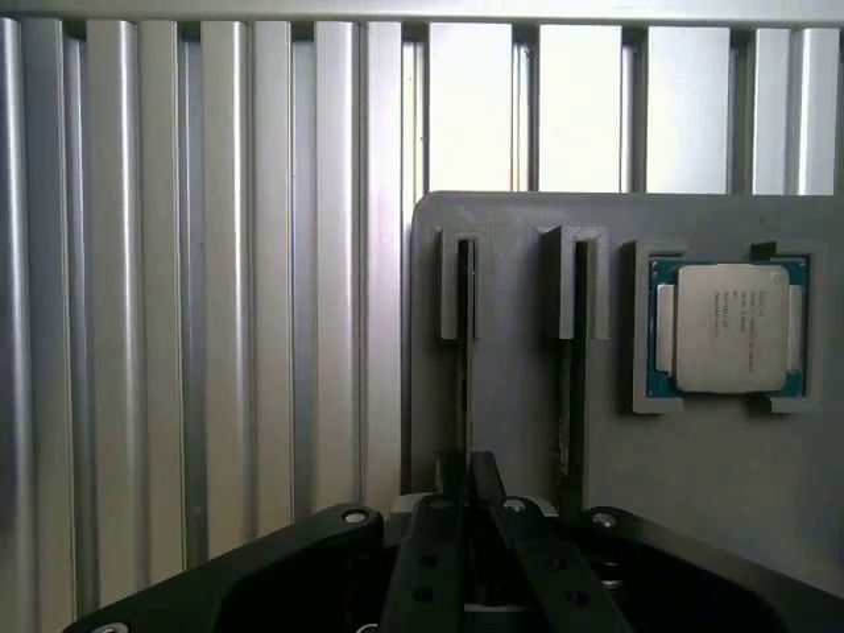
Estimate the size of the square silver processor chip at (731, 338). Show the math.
True size ≈ 4.2 cm
Edge pixels: (730, 392), (733, 264)
Size in the image = √((733 − 730)² + (392 − 264)²) = 128 px
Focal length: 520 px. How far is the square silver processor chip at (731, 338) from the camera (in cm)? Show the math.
Distance = focal length × true size ÷ size in the image = 520 × 4.2 ÷ 128 = 17.1 cm
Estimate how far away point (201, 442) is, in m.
0.188
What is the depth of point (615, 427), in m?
0.182
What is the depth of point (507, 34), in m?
0.185
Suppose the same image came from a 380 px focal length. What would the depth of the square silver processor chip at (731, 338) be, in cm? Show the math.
Distance = focal length × true size ÷ size in the image = 380 × 4.2 ÷ 128 = 12.5 cm
